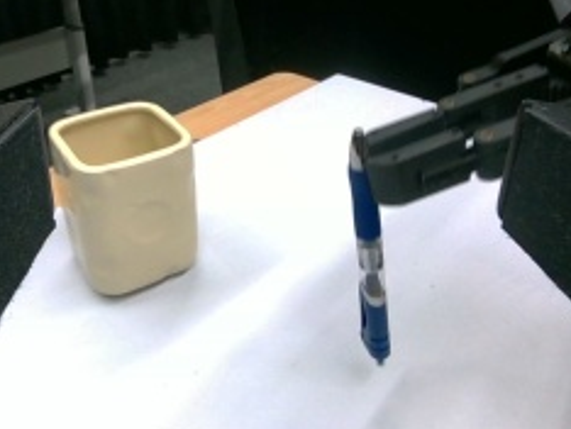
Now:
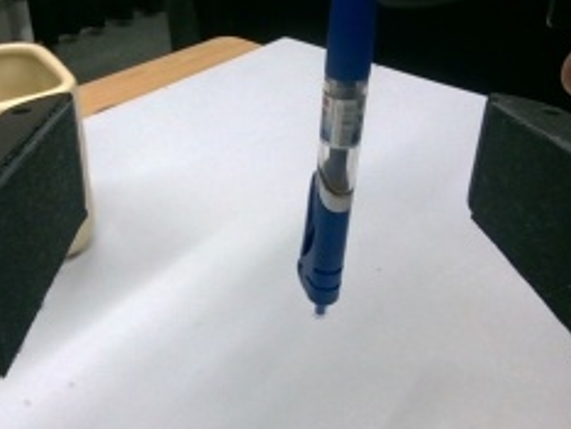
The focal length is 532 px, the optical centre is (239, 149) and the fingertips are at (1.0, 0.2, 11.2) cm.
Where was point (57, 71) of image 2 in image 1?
[174, 127]
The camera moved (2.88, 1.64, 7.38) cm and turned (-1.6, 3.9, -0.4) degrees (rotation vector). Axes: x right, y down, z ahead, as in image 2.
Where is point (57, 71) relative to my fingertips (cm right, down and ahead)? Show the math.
Same point in image 1: (174, 127)
Lens distortion: small
Without the rotation = (174, 127) rotated by (1.6, -3.9, 0.4) degrees = (137, 111)
Parallax in x = 137 - 57 = 80 px
Pixels from centre = 137 - 239 = -102 px
Depth = (focal length * move right - pixels from centre * move ahead) / parallax = (532 * 2.88 - (-102) * 7.38) / 80 = (1532.16 - (-752.76)) / 80 = 2284.92 / 80 = 28.6 cm
Right of the camera = (x - centre x) * depth / focal length = (57 - 239) * 28.6 / 532 = -9.8 cm
Down from the camera = (y - centre y) * depth / focal length = (71 - 149) * 28.6 / 532 = -4.2 cm
Offset = (right, down, depth) - fingertips = (-9.8, -4.2, 28.6) - (1.0, 0.2, 11.2) = (-10.8, -4.4, 17.4) cm
Between the fingers? no
